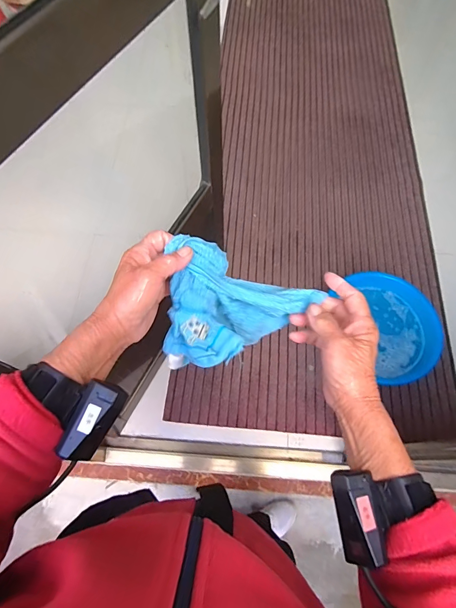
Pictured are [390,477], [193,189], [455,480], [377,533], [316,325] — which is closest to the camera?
[377,533]

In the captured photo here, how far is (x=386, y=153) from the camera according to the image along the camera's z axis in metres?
1.72

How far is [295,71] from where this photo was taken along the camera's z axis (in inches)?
82.06

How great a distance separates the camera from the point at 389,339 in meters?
1.22

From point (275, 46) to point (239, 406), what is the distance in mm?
2211

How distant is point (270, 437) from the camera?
1173 millimetres

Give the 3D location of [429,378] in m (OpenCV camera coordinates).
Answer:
(0.712, 0.265, 1.241)

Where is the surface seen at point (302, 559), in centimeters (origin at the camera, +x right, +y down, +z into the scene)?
(22.9, 79.1, 108.3)

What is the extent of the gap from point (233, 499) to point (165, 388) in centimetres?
44.6

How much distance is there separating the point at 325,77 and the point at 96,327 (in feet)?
7.46

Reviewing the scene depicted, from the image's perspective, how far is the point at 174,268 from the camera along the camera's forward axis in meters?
0.35

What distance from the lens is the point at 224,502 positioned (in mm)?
386

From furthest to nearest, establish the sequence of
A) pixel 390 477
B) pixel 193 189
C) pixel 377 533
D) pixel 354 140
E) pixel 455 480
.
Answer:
1. pixel 354 140
2. pixel 455 480
3. pixel 193 189
4. pixel 390 477
5. pixel 377 533

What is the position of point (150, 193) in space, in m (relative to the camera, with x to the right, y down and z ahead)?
(-0.178, -0.254, 0.808)

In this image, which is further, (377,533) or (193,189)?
(193,189)

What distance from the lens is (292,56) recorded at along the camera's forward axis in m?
2.15

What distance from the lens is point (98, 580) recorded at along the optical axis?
7.10 inches

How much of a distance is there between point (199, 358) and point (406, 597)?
0.26 meters

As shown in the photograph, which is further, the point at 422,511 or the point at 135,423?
the point at 135,423

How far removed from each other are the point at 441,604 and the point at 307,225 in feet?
4.64

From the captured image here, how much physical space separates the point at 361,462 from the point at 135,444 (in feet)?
3.20

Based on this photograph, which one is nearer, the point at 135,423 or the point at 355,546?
the point at 355,546

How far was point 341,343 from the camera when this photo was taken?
35.0cm
